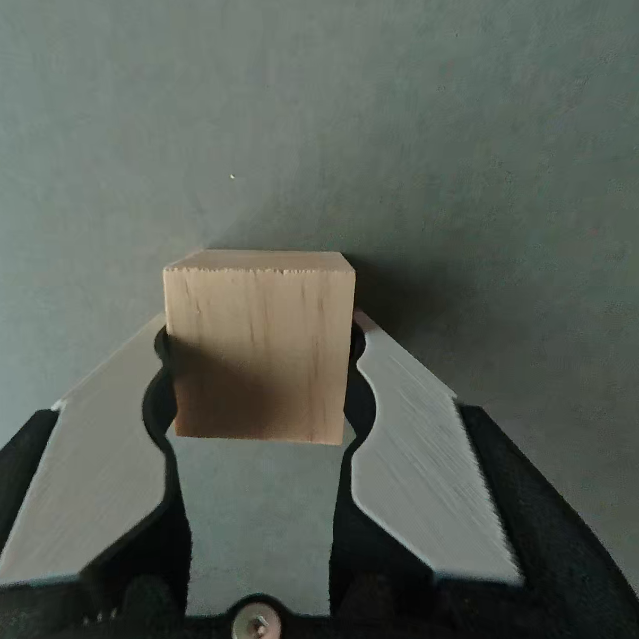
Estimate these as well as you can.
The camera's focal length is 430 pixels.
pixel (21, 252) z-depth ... 15.4 centimetres.
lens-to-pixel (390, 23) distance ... 14.5 centimetres.
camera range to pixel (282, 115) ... 15.0 centimetres.
